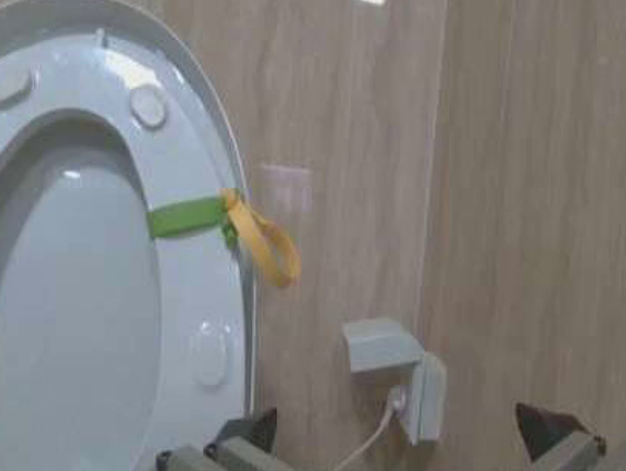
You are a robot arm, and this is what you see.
What distance is the lid @ (39, 339) from the camera at, in m? 0.541 m
Need the farther of the strap @ (246, 222) and the point at (134, 57) from the camera. The point at (134, 57)
Could you work out the distance between the lid @ (39, 339) and the point at (134, 57), in m? 0.242 m
